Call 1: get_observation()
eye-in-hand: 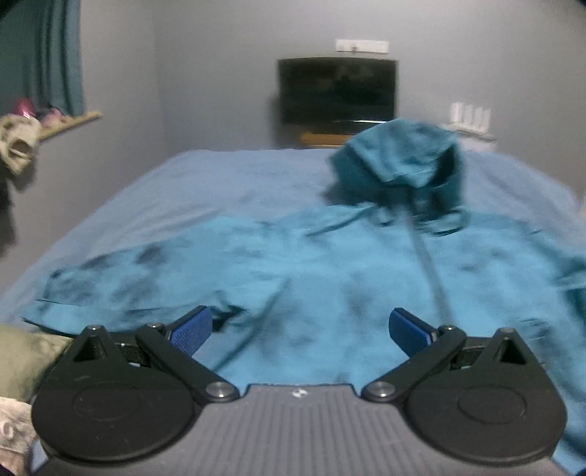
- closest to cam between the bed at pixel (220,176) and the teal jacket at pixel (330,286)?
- The teal jacket.
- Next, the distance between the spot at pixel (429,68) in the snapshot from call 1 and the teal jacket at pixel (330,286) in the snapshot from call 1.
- 188.4cm.
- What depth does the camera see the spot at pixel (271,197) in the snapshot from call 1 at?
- 75.8cm.
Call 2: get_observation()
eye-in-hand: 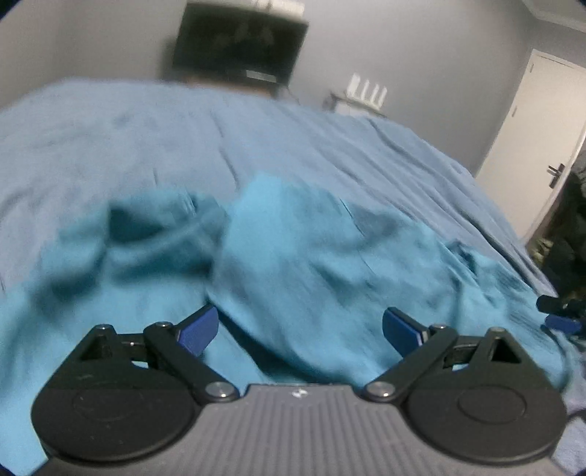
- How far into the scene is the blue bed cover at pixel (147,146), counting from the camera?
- 39.9cm.
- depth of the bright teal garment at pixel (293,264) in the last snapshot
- 23.2cm.
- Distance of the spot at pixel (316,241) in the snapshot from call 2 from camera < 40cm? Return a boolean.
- True
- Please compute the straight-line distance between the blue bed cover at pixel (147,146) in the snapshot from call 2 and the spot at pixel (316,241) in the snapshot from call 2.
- 35.7cm.
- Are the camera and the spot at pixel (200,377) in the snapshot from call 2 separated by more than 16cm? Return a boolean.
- False
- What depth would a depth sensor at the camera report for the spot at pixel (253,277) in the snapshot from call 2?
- 22.1cm.
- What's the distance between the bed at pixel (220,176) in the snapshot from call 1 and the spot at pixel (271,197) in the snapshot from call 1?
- 30.9cm.
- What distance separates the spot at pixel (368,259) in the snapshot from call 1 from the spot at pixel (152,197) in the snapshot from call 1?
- 74.7cm.
